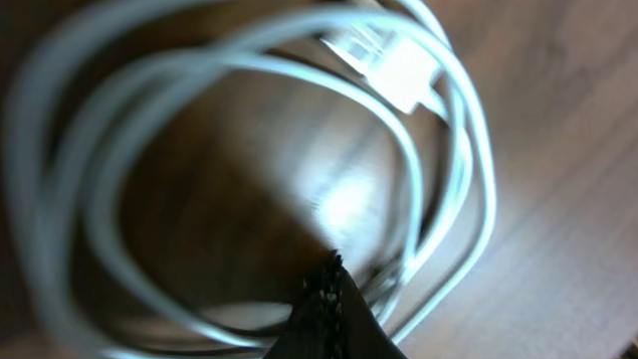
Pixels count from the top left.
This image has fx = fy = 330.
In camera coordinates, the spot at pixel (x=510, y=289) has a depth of 14 cm.
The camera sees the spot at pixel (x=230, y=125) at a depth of 7 cm.
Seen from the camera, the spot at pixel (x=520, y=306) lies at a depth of 14 cm.
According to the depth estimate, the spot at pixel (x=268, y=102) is 7 cm from the camera.
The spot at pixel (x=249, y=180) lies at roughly 8 cm from the camera.
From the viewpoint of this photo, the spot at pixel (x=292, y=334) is 6 cm away.
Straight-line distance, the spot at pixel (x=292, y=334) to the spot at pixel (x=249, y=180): 4 cm.
